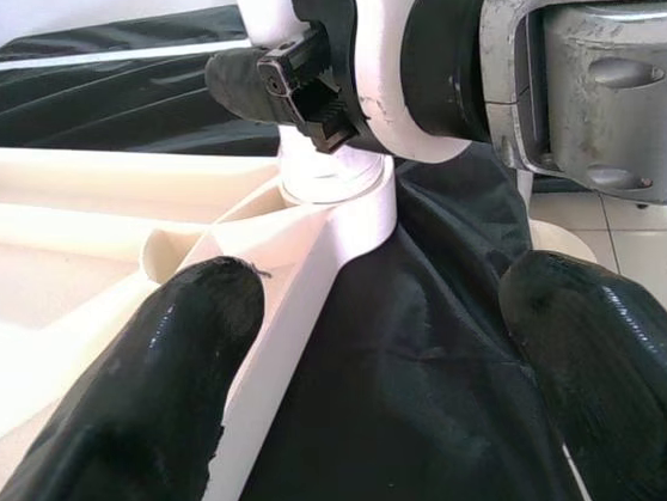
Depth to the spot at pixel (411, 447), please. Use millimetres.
About 206 millimetres.
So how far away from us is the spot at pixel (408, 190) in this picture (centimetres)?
Approximately 32.7 centimetres.
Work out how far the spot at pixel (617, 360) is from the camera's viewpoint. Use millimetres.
64 millimetres.
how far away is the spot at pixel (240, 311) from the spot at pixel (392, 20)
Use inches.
Best guess: 3.3 inches.
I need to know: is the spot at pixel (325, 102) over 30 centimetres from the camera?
No.
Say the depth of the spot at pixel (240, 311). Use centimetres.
It's 8.9 centimetres away.
